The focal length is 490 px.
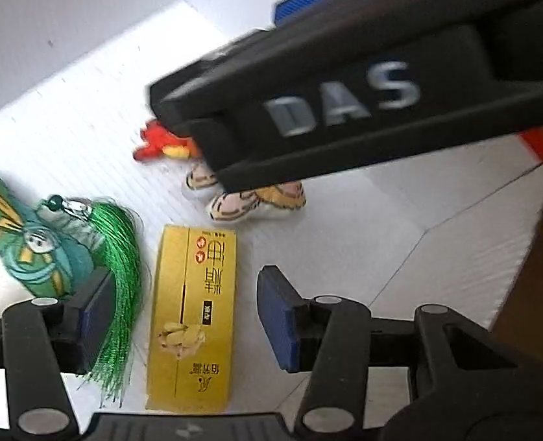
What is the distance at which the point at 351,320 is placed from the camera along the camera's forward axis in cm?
10.1

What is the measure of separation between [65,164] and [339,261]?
14.5cm

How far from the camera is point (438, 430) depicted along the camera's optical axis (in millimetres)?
63

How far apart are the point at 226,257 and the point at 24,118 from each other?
12.5cm

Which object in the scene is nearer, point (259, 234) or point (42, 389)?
point (42, 389)

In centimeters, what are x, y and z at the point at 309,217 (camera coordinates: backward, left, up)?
(-25.0, -2.0, 0.1)

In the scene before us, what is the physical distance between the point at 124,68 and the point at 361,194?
5.80 inches

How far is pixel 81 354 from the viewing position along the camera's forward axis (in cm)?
9.6

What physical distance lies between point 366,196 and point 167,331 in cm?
13.0

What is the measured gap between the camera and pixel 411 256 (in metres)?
0.255

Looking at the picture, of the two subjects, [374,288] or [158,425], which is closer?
[158,425]

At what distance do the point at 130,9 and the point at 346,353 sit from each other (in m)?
0.230

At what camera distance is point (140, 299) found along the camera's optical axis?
8.29 inches

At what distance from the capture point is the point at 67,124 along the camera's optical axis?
228 mm

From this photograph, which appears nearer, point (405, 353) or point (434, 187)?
point (405, 353)

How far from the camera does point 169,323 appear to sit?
0.200m

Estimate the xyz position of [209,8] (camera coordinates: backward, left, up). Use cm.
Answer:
(-27.6, 3.6, 12.9)

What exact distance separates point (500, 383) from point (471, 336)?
0.019 metres

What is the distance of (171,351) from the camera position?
0.197m

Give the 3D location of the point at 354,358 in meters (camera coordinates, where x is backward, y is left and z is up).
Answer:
(-0.085, -0.016, -0.025)

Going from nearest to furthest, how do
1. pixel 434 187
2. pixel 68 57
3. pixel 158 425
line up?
pixel 158 425 < pixel 68 57 < pixel 434 187

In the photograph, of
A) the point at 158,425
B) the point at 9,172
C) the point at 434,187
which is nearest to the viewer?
the point at 158,425

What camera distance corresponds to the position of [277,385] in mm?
219
